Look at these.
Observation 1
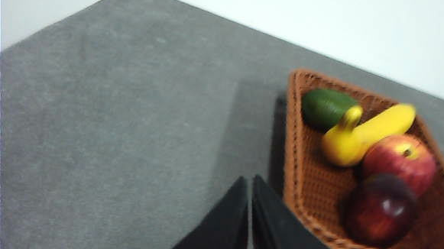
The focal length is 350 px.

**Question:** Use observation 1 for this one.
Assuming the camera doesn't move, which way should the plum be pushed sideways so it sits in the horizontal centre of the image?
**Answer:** left

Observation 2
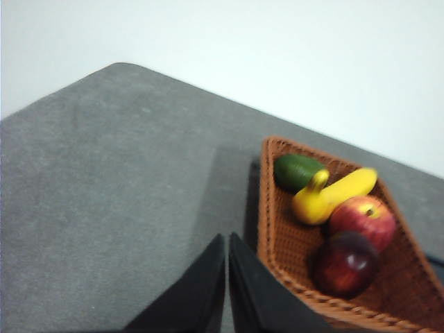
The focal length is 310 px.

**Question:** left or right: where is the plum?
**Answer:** right

